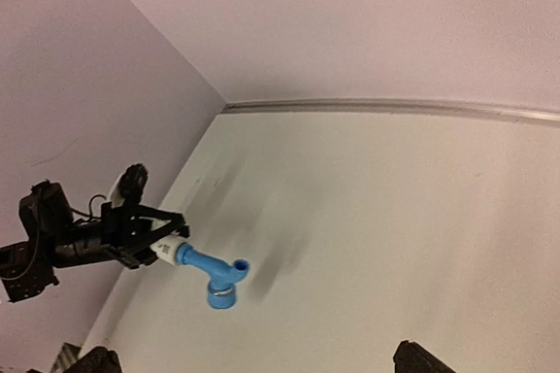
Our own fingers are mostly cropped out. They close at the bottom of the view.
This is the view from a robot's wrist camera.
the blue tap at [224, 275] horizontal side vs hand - left
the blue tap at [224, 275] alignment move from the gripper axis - 0.037 m to the left, then 0.161 m down
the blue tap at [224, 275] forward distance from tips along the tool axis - 0.243 m
